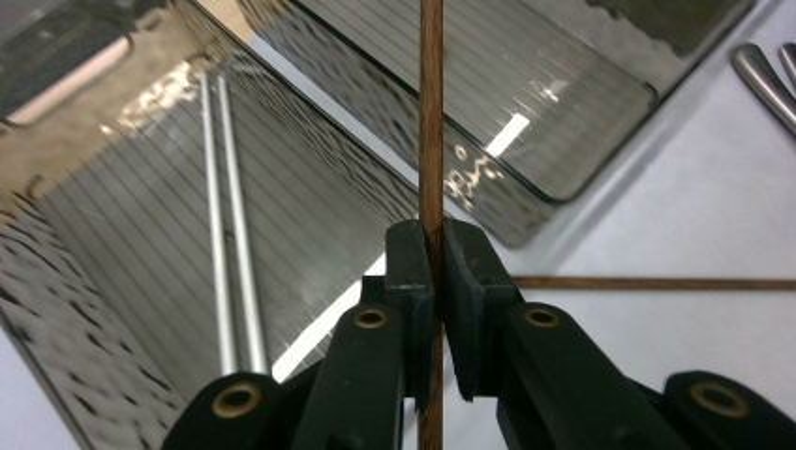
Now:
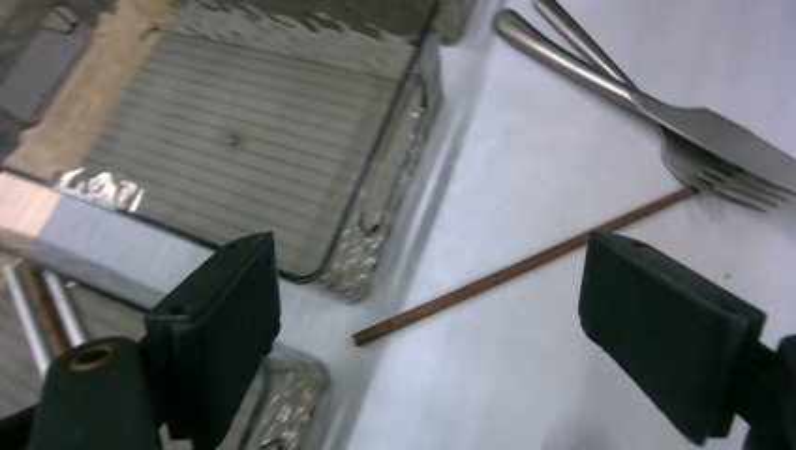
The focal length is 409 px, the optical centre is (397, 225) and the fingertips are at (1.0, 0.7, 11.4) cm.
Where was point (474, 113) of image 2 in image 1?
[681, 127]
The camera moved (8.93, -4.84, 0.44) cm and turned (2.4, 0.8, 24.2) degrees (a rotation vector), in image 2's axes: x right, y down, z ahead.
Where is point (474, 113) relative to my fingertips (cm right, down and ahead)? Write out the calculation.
Match in image 1: (681, 127)
Lens distortion: small
Corrected for the turn = (681, 127) rotated by (-2.4, -0.8, -24.2) degrees = (609, 42)
Shift in x = 609 - 474 = 135 px
Pixels from centre = 609 - 397 = 212 px
Depth = (focal length * move right - pixels from centre * move ahead) / shift = (409 * 8.93 - 212 * 0.44) / 135 = (3652.37 - 93.28) / 135 = 3559.09 / 135 = 26.4 cm
Right of the camera = (x - centre x) * depth / focal length = (474 - 397) * 26.4 / 409 = 5.0 cm
Down from the camera = (y - centre y) * depth / focal length = (113 - 225) * 26.4 / 409 = -7.2 cm
From the fingertips = (right, down, depth) - fingertips = (5.0, -7.2, 26.4) - (1.0, 0.7, 11.4) = (4.0, -7.9, 15.0) cm
Between the fingers? no
